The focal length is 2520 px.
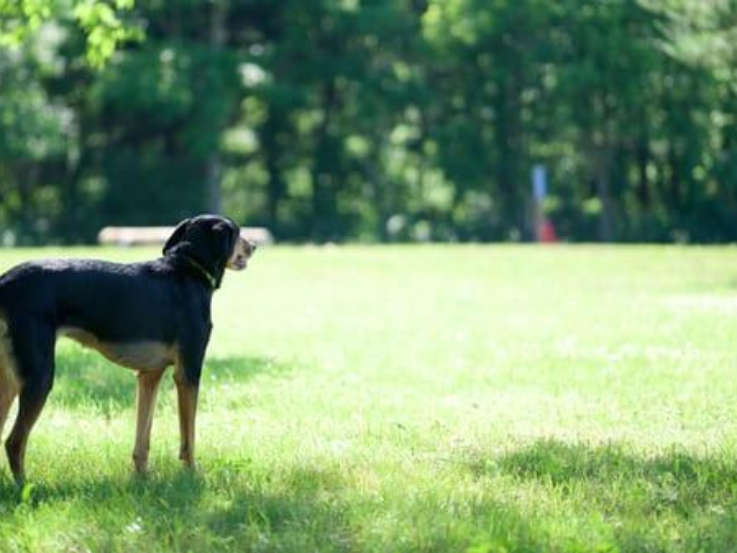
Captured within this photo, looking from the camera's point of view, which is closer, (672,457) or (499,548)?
(499,548)

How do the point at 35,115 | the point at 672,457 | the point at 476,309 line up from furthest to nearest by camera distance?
the point at 35,115 → the point at 476,309 → the point at 672,457

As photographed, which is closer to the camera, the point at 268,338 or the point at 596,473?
the point at 596,473

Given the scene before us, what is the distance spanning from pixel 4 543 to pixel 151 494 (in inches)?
67.7

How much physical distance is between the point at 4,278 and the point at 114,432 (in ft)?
12.0

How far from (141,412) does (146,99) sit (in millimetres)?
65954

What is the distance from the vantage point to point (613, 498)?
38.5 ft

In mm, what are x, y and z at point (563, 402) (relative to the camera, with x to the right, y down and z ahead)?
(1374, 889, 17776)

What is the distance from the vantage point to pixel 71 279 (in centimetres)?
1186

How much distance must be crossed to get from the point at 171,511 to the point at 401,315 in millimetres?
20643

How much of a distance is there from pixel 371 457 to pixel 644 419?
3160 mm

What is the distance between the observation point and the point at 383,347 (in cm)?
2508

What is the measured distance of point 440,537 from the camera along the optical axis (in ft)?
33.9

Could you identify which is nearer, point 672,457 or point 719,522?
point 719,522

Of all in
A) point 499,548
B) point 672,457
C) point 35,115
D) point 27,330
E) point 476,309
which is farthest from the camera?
point 35,115

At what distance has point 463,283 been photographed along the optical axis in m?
43.0

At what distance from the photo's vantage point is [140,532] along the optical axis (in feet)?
34.1

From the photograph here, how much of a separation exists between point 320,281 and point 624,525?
33.9m

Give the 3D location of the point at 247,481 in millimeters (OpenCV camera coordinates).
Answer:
(-595, 1005, 12351)

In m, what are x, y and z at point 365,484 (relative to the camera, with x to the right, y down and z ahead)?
(-0.02, 1.02, 12.32)

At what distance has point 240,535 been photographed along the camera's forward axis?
34.4 feet

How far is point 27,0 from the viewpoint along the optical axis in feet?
63.8

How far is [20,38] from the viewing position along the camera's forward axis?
2116 cm
